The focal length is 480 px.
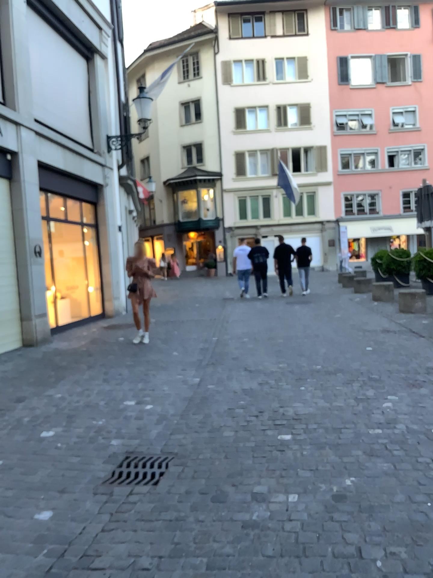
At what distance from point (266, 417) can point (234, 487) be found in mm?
1185

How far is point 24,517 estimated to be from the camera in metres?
2.61

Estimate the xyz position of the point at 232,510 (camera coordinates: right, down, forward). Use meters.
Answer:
(0.09, 1.18, 2.51)

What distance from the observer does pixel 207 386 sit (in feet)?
16.1

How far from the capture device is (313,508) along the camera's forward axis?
2.47 m

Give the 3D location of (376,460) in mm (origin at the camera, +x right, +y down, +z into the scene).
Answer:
(995, 1098, 2990)

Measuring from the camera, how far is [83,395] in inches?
190

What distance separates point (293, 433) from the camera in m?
3.53

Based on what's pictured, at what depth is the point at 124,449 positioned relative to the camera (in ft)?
11.4

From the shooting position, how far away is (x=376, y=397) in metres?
4.21

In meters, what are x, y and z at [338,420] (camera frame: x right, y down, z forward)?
(0.95, 1.06, 3.73)

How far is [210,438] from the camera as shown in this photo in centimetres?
358

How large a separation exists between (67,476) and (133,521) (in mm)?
788

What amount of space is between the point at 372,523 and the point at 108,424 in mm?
2368

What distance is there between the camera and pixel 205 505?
2.59 meters
